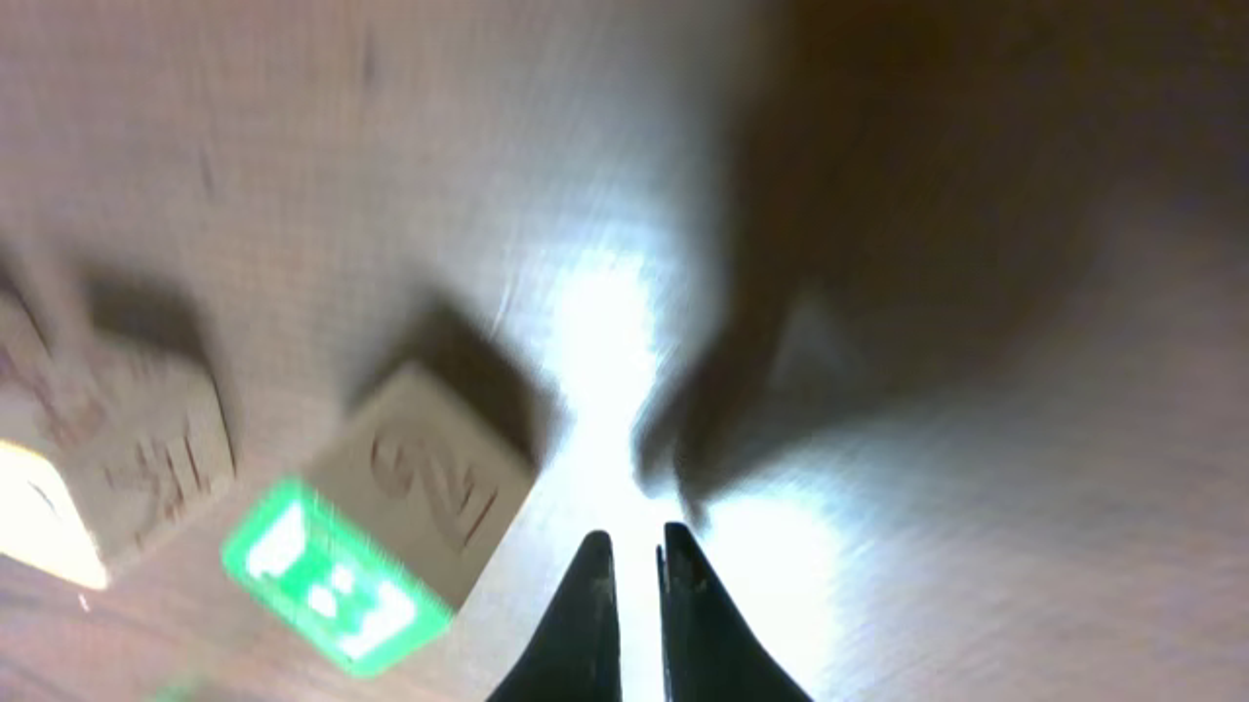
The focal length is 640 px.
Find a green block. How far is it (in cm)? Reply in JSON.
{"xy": [301, 556], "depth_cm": 9.4}
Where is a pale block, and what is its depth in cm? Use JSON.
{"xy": [114, 447], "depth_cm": 10.8}
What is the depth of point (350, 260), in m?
0.102
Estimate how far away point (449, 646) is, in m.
0.144
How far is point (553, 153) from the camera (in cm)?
8.4
